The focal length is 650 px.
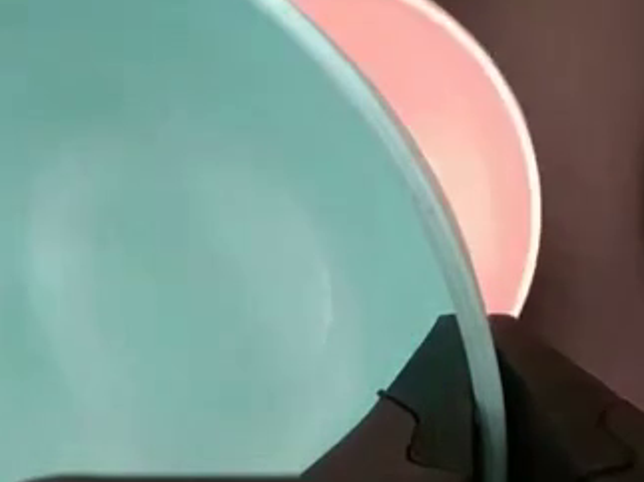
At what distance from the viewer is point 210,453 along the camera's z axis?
0.14 metres

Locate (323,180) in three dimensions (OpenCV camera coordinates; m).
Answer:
(0.001, -0.011, 0.114)

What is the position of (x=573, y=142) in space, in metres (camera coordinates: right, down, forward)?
(0.113, -0.044, 0.277)

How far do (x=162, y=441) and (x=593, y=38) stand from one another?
0.793 ft

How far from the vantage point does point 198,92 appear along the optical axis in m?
0.12

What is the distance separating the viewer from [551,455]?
0.213 ft

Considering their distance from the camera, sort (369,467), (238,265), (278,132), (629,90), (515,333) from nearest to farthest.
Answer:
(369,467) → (515,333) → (278,132) → (238,265) → (629,90)

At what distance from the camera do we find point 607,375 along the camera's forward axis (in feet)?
0.89

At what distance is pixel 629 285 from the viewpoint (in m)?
0.27

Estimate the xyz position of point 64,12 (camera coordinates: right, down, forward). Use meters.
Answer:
(-0.044, -0.039, 0.118)

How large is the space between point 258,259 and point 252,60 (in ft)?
0.14

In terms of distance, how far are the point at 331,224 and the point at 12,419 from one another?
90 mm

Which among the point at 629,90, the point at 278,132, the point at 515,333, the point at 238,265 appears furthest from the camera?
the point at 629,90

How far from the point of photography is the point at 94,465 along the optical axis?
15.2cm

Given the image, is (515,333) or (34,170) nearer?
(515,333)

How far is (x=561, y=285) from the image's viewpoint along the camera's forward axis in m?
0.28

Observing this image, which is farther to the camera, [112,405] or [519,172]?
[519,172]

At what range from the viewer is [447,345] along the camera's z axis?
0.292 feet

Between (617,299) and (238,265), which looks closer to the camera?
(238,265)

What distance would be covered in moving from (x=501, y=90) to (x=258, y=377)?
121mm

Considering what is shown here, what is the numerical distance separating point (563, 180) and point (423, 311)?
0.20 m

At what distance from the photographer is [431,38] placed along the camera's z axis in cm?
20.9
